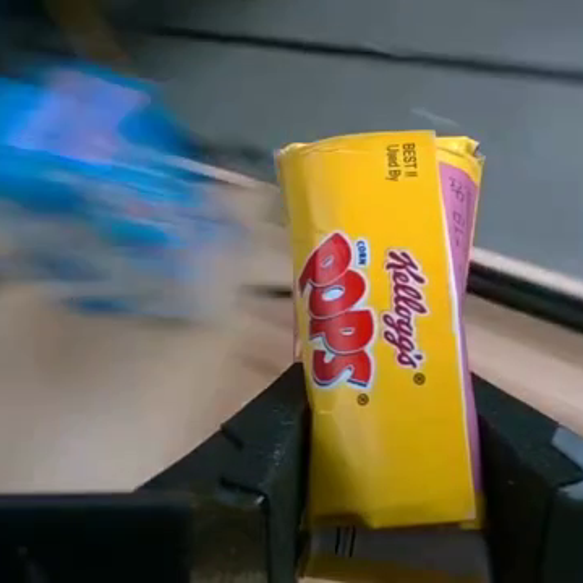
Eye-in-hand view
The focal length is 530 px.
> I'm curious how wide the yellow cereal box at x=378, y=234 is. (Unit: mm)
25 millimeters
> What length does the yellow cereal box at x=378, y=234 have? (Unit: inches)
2.4 inches
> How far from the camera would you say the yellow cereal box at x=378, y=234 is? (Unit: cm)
8.4 centimeters
